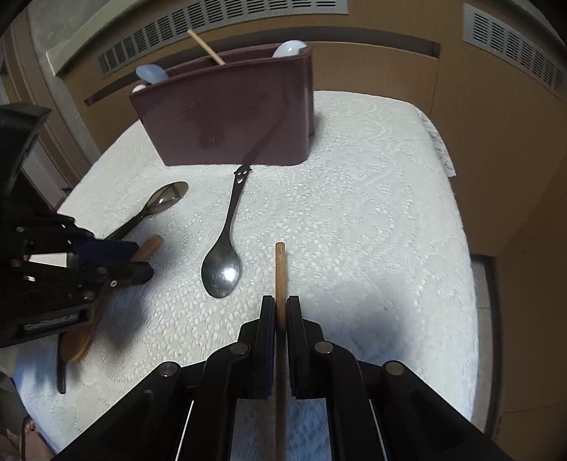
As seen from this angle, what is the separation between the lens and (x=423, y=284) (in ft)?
0.425

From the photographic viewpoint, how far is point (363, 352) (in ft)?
0.364

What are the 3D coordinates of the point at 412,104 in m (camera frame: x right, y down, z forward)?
(0.217, -0.216, 0.306)

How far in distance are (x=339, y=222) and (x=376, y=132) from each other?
0.151 m

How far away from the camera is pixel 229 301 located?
0.140 metres

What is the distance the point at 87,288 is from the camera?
9.1cm

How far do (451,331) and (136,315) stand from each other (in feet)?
0.713

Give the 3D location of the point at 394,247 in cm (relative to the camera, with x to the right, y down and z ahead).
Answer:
(7.8, 1.1, 14.9)

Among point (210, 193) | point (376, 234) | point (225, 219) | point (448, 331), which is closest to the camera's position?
point (448, 331)

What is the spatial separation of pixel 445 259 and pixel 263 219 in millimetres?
142

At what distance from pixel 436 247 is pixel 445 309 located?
48mm

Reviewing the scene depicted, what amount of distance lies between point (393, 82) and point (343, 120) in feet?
0.528

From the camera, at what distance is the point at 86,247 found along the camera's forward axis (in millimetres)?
119

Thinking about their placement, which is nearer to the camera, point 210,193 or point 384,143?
point 210,193

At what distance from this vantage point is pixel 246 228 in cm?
17.5

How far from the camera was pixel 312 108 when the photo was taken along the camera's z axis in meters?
0.216

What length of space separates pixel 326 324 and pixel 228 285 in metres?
0.067

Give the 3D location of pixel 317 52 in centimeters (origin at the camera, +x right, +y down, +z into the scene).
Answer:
(5.7, -29.7, 29.9)

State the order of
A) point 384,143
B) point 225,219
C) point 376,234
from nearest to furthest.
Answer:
1. point 376,234
2. point 225,219
3. point 384,143

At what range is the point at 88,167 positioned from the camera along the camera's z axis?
553mm

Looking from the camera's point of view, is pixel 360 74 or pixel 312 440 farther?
pixel 360 74

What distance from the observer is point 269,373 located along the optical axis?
0.069 meters

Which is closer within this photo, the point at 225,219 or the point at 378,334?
the point at 378,334
